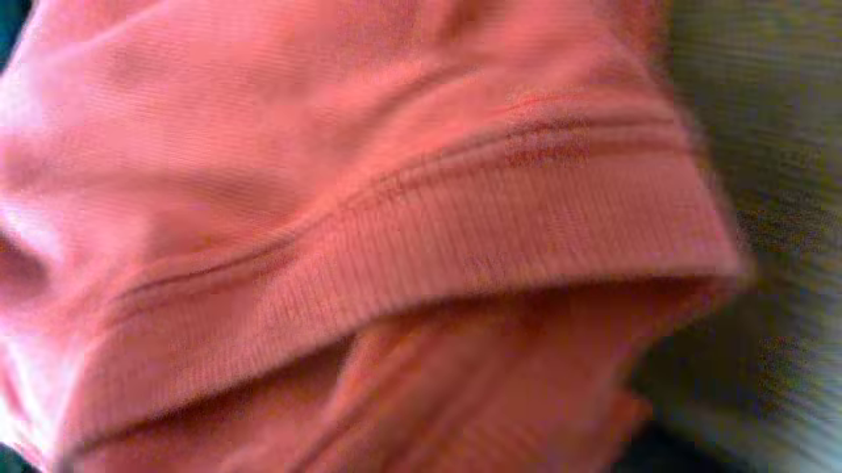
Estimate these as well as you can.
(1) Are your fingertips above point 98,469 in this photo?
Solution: Yes
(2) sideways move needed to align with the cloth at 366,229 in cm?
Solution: Left by 0.9 centimeters
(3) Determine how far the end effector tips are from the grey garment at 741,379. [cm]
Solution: 6.4 centimeters
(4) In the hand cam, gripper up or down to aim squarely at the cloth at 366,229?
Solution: Up
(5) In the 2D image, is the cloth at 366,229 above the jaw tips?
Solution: Yes
